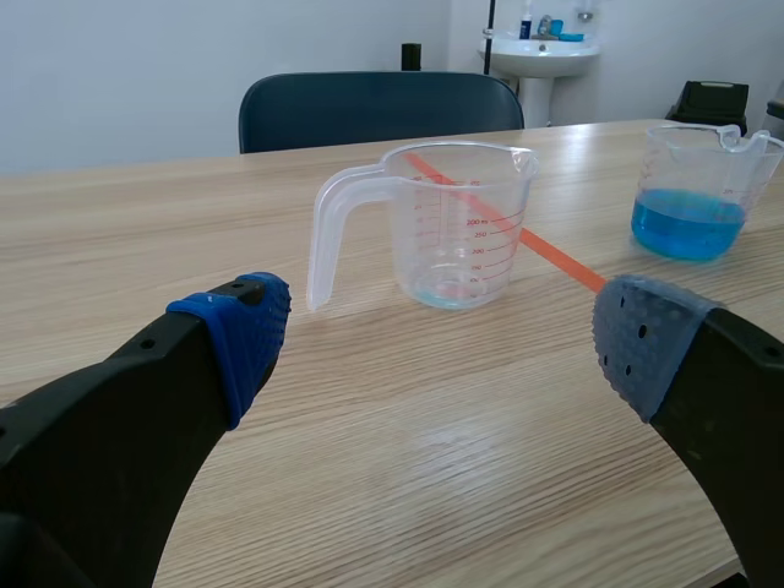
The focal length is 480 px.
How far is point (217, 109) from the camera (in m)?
1.802
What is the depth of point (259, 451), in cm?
21.4
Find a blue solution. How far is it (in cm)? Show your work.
Pixel: (679, 223)
Edges: (680, 257), (693, 192)
Size in the image = √((693 − 680)² + (257 − 192)²) = 66 px
Physical size ≈ 5.1 cm
Depth = focal length × physical size ÷ size in the image = 480 × 5.1 ÷ 66 = 37.1 cm
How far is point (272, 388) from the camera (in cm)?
24.7
